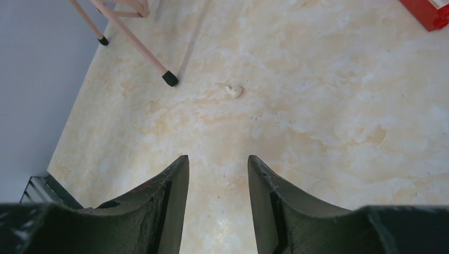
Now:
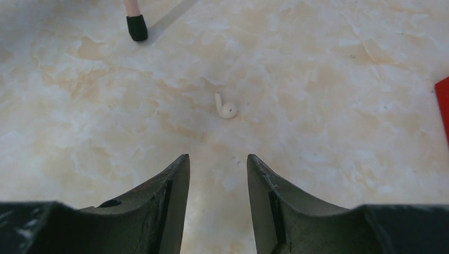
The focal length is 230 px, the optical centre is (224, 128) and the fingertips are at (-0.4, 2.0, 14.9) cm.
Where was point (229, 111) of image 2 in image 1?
[235, 92]
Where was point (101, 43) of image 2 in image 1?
[159, 99]
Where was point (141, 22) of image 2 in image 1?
[170, 74]
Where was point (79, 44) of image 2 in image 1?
[149, 106]
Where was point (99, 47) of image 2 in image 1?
[158, 102]
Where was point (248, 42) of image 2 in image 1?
[232, 45]
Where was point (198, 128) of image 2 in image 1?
[225, 112]
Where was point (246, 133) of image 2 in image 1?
[253, 98]
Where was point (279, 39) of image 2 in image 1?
[250, 29]
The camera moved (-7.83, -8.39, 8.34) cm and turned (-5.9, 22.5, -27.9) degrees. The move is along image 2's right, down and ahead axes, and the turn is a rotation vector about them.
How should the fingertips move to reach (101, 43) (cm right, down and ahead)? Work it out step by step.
Same point in image 1: (159, 99)
Lens distortion: small
Without the rotation = (159, 99) rotated by (5.9, -22.5, 27.9) degrees = (78, 8)
Parallax in y = 8 − 43 = -35 px
Pixels from centre = 8 − 128 = -120 px
Depth = (focal length × move down − pixels from centre × move ahead) ÷ parallax = (230 × (-8.39) − (-120) × 8.34) ÷ (-35) = (-1929.7 − (-1000.8)) ÷ (-35) = -928.9 ÷ (-35) = 26.5 cm
Right of the camera ≈ -14.3 cm
Down from the camera ≈ -10.0 cm
Offset = (right, down, depth) − fingertips = (-14.3, -10.0, 26.5) − (-0.4, 2.0, 14.9) = (-13.9, -12.0, 11.6) cm
Between the fingers? no
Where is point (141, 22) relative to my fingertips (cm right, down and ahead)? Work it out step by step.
Same point in image 1: (170, 74)
Lens distortion: small
Without the rotation = (170, 74) rotated by (5.9, -22.5, 27.9) degrees = (107, -10)
Parallax in x = 107 − 141 = -34 px
Pixels from centre = 107 − 224 = -117 px
Depth = (focal length × move right − pixels from centre × move ahead) ÷ parallax = (230 × (-7.83) − (-117) × 8.34) ÷ (-34) = (-1800.9 − (-975.78)) ÷ (-34) = -825.12 ÷ (-34) = 24.3 cm
Right of the camera ≈ -8.8 cm
Down from the camera ≈ -11.3 cm
Offset = (right, down, depth) − fingertips = (-8.8, -11.3, 24.3) − (-0.4, 2.0, 14.9) = (-8.4, -13.3, 9.4) cm
Between the fingers? no
